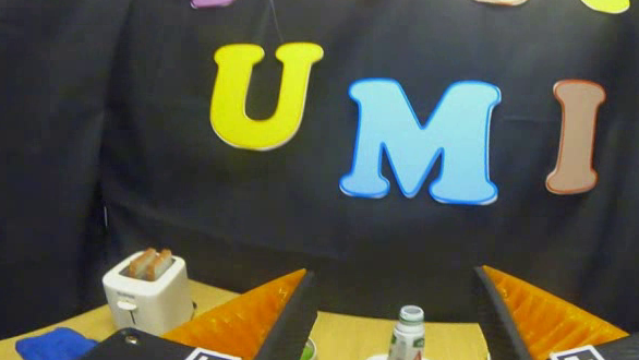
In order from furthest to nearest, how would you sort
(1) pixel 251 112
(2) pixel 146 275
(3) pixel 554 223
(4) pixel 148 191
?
(4) pixel 148 191 > (1) pixel 251 112 > (3) pixel 554 223 > (2) pixel 146 275

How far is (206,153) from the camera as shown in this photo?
3.124ft

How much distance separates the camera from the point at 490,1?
708 millimetres

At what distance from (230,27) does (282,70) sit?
24.0cm

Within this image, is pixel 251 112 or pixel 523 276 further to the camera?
pixel 251 112

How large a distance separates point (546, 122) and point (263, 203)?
2.415 ft

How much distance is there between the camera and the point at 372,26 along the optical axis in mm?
800

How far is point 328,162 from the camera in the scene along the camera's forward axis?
0.856 m

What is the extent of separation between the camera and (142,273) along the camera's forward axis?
607 millimetres

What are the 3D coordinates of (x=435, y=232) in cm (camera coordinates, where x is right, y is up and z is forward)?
(26.5, -14.8, 80.0)

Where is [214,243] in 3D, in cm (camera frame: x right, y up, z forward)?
(-30.3, -21.0, 97.6)

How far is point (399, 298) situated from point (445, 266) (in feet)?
0.495

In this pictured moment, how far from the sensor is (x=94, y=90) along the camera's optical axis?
3.187 ft

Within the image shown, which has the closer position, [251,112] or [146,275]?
[146,275]

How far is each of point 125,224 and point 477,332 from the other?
43.40 inches

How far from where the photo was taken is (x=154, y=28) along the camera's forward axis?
0.990 meters

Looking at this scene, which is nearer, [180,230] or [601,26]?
[601,26]

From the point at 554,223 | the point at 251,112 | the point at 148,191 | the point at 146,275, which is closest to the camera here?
the point at 146,275

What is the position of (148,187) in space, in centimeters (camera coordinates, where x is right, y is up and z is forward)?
(-53.3, -4.1, 102.5)

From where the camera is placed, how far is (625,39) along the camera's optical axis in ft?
1.975

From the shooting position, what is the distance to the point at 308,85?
0.858m

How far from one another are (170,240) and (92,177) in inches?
14.82

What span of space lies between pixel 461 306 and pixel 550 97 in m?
0.634
